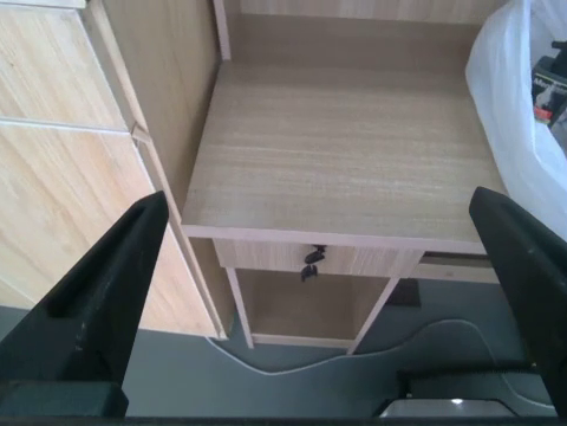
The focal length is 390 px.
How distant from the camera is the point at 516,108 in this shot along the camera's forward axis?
44.3cm

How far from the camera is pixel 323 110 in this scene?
1.955 ft

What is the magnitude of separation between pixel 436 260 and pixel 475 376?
693mm

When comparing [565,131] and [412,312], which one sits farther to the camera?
[412,312]

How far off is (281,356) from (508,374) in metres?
0.621

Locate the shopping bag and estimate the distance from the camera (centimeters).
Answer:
[542,166], 40.0 centimeters

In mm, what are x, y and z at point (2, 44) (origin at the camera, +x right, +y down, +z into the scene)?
(-245, -147, 340)

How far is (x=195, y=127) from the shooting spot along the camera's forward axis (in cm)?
58.9

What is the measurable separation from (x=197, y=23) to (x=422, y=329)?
98.4cm

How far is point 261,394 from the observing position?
102.1 centimetres

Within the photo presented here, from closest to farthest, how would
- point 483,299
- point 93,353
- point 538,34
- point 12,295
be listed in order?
point 93,353 → point 538,34 → point 12,295 → point 483,299

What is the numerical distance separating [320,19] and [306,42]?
0.075m

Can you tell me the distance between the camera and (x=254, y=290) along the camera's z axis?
104.3 centimetres

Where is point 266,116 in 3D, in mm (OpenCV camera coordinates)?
(-26, -142, 585)

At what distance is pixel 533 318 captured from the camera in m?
0.097

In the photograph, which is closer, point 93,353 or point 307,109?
point 93,353

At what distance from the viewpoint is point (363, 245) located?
0.485m

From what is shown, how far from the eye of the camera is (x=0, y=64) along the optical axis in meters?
0.359
